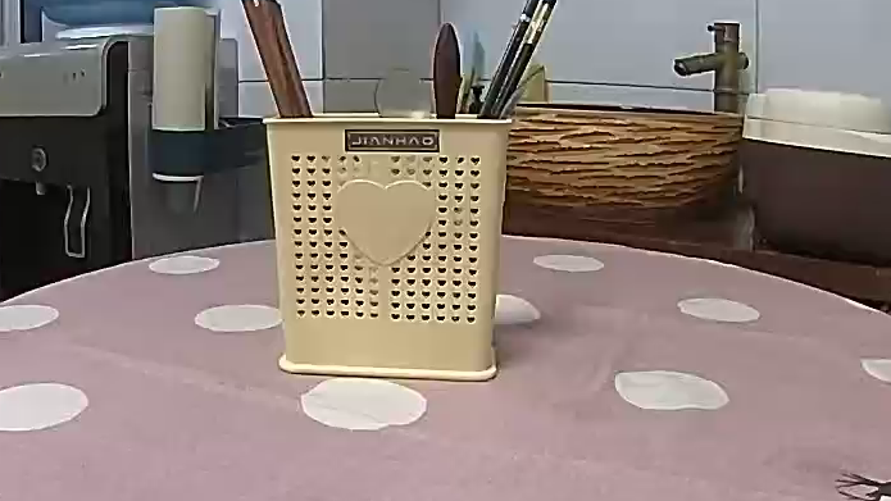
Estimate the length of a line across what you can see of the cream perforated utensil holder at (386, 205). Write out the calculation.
Real size ≈ 13.0 cm
Opposite edges: (277, 242), (498, 250)
Size in the image = √((498 - 277)² + (250 - 242)²) = 221 px
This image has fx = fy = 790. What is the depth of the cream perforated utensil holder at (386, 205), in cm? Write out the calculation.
Distance = focal length · real size / size in the image = 790 · 13.0 / 221 = 46.5 cm
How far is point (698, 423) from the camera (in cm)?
39.6
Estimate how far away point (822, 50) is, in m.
1.092
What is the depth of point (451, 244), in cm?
45.0
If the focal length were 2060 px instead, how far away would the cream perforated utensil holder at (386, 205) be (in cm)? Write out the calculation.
Distance = focal length · real size / size in the image = 2060 · 13.0 / 221 = 121.2 cm
